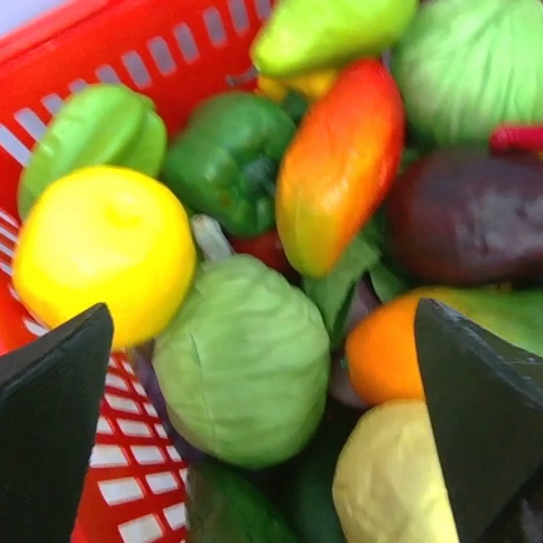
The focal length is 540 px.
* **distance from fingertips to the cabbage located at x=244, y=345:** 8.3 cm
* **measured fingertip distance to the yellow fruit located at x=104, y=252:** 9.2 cm
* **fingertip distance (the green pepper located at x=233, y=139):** 14.0 cm
